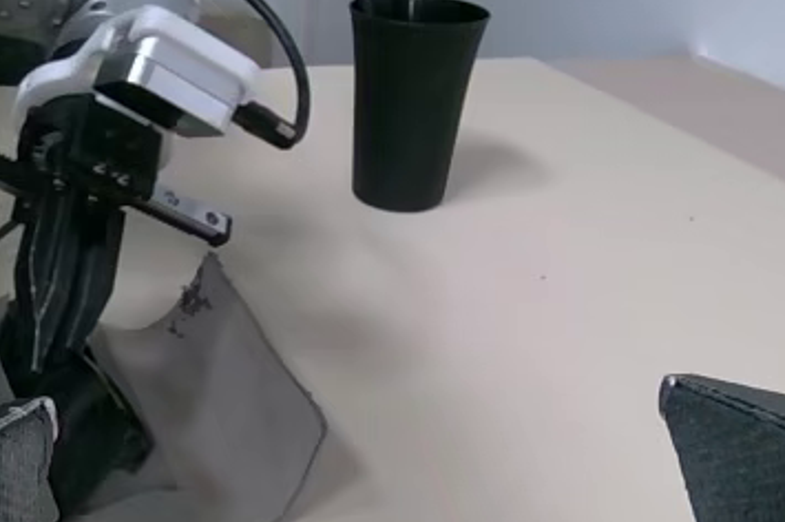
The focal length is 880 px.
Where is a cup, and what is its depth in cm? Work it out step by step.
Location: (388, 180)
Edges: (354, 102), (463, 102)
Size in the image = 463 - 354 = 109 px
Actual size ≈ 6.2 cm
Distance = focal length * actual size / size in the image = 880 * 6.2 / 109 = 50.1 cm
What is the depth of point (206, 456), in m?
0.336
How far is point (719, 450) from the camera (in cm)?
9.0
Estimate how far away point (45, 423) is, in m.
0.101
